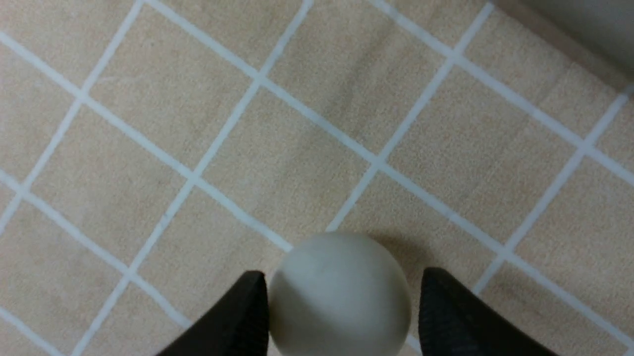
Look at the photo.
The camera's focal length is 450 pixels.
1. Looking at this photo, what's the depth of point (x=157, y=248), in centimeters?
15 centimeters
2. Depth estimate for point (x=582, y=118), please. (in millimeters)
135 millimeters
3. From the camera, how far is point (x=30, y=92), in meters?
0.16 meters
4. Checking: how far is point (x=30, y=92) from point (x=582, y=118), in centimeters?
18 centimeters
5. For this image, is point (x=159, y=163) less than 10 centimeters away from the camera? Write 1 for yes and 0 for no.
0
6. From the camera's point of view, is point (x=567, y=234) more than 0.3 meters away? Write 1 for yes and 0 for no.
0
